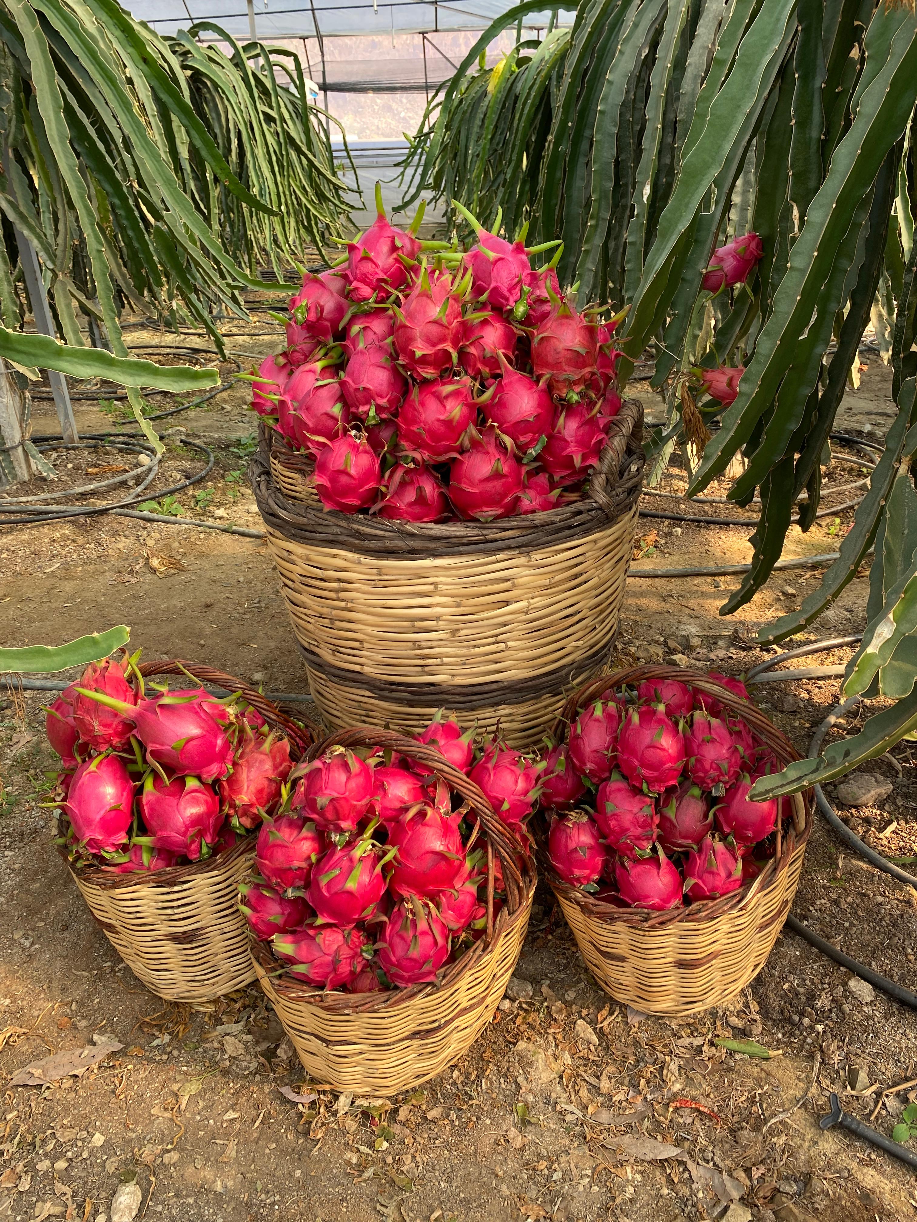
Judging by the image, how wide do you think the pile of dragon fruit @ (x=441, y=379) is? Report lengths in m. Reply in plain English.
The pile of dragon fruit @ (x=441, y=379) has a width of 0.46 m.
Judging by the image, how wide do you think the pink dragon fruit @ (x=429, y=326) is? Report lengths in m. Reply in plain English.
The pink dragon fruit @ (x=429, y=326) has a width of 0.09 m.
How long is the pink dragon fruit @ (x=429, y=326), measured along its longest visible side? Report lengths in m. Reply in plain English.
End to end, the pink dragon fruit @ (x=429, y=326) spans about 0.13 m.
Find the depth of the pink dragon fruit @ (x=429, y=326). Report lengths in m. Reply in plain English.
The camera sees the pink dragon fruit @ (x=429, y=326) at a depth of 1.39 m.
